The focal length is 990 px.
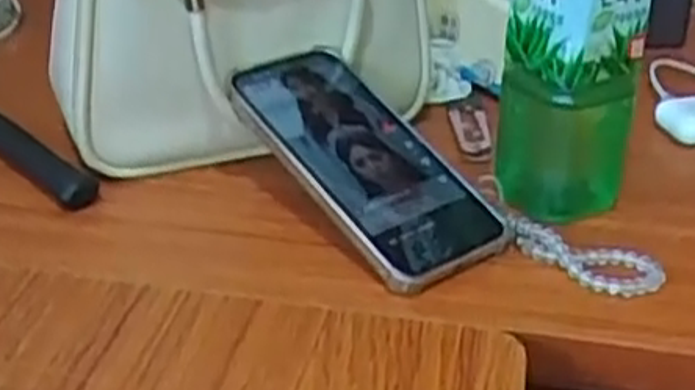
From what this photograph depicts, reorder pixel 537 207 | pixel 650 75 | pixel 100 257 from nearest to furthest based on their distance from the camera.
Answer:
1. pixel 100 257
2. pixel 537 207
3. pixel 650 75

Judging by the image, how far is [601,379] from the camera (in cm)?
47.2

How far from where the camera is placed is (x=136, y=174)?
577mm

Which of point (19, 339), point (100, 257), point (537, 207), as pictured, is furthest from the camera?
point (537, 207)

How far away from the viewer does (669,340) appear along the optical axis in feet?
1.506

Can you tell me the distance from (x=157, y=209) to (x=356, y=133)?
12.0cm

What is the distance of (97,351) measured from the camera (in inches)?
17.58

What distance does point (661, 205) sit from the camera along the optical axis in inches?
22.65

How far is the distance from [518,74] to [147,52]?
202 mm

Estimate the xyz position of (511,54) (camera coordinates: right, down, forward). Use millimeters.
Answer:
(85, -73, 522)

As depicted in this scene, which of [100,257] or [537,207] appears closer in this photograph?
[100,257]

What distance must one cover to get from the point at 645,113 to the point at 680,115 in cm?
3.8

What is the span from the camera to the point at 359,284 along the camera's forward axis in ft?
1.625

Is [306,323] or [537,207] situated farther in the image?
[537,207]

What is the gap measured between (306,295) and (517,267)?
4.40 inches

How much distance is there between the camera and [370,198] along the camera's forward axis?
1.703ft

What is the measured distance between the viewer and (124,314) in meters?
0.470

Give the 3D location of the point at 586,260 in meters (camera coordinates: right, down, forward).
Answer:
(0.121, 0.033, 0.510)

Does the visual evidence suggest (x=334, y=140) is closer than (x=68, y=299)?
No

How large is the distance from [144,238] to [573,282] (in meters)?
0.223

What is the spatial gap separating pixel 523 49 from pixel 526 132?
49 millimetres

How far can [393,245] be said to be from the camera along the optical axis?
0.502m

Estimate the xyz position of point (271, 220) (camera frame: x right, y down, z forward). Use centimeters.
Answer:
(-4.2, 1.4, 55.2)
